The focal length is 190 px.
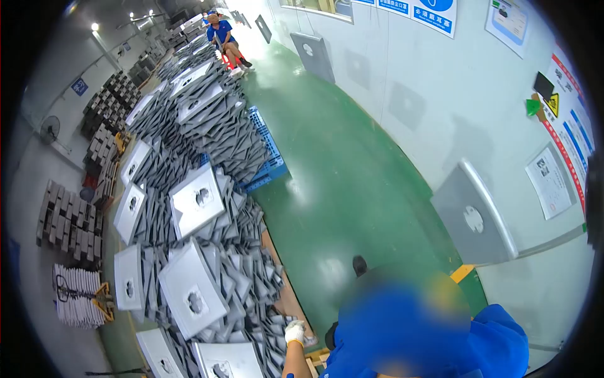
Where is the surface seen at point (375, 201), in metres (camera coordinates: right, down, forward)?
(0.581, 0.005, 1.478)

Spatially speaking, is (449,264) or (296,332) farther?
(449,264)

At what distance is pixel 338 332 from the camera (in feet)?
2.27

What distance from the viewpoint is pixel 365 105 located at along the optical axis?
1.67 m

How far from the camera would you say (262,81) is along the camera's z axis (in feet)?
7.13

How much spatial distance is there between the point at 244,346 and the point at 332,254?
90.7 centimetres

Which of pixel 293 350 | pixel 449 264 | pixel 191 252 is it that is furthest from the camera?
pixel 449 264

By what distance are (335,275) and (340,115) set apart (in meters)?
1.41

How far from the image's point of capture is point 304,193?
64.00 inches

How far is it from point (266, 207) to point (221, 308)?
1.10 meters

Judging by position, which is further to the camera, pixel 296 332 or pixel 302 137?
pixel 302 137

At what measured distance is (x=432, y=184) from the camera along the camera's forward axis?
1.23m

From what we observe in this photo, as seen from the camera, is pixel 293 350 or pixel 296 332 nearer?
pixel 293 350

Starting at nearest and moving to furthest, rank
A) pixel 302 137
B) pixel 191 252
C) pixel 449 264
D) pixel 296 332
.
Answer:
1. pixel 296 332
2. pixel 191 252
3. pixel 449 264
4. pixel 302 137

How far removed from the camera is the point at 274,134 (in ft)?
6.25

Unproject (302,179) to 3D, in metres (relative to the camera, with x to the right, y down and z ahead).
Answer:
(-0.001, -0.174, 1.653)

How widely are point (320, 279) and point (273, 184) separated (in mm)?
887

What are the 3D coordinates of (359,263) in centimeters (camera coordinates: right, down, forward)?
(39.2, 43.9, 125.8)

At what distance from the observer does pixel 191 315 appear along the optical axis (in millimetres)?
595

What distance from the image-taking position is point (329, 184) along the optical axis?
157.9cm

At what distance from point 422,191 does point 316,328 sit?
1326 mm

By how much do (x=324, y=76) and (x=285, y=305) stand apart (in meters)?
1.51

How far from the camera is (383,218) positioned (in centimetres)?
140.3
